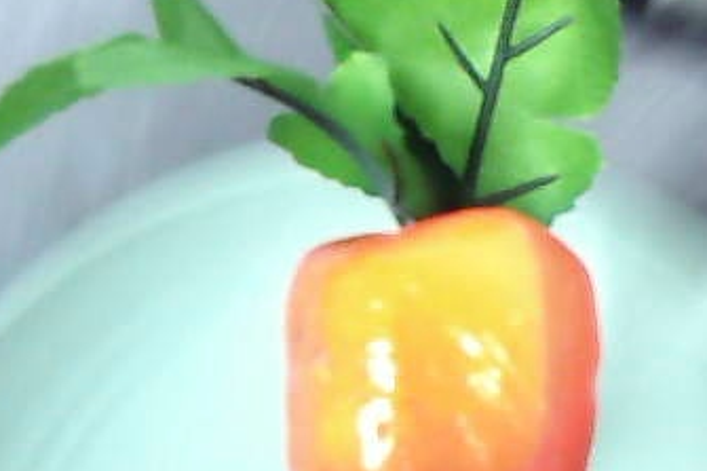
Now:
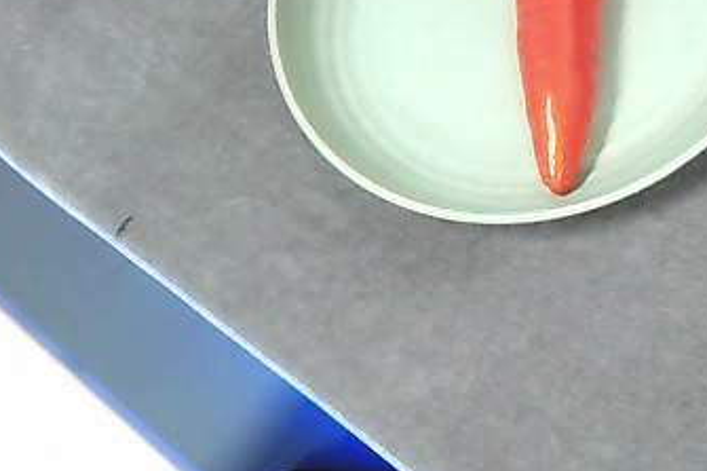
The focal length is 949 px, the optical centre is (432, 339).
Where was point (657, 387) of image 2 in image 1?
out of view
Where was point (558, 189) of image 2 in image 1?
out of view
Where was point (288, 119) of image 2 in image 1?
out of view
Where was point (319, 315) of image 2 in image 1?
out of view
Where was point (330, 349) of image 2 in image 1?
out of view
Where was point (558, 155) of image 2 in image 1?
out of view
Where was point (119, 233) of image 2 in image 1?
out of view
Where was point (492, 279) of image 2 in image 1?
out of view
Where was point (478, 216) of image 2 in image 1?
out of view
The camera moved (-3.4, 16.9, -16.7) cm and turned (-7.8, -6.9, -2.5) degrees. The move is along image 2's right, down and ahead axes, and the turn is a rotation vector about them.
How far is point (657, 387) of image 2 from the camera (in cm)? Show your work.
Same point in image 1: out of view, so can't triangulate
Depth by eye: about 32.6 cm
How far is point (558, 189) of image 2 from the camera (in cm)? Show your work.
Same point in image 1: out of view, so can't triangulate
Depth by eye: about 33.6 cm
